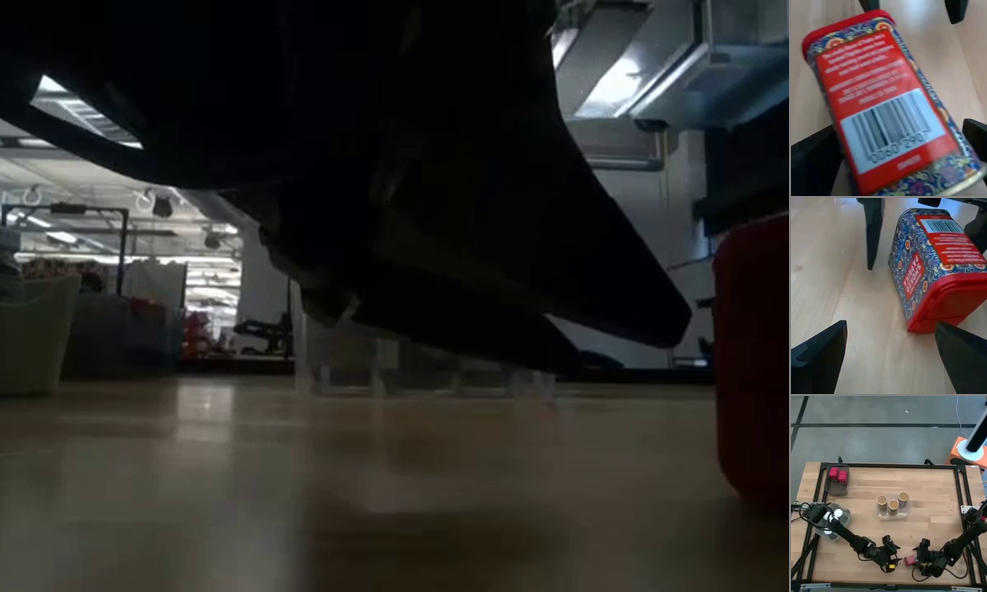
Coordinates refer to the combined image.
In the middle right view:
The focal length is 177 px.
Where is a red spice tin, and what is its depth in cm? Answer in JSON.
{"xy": [939, 263], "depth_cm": 10.7}
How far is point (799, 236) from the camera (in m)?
0.206
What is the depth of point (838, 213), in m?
0.246
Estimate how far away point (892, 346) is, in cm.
14.1
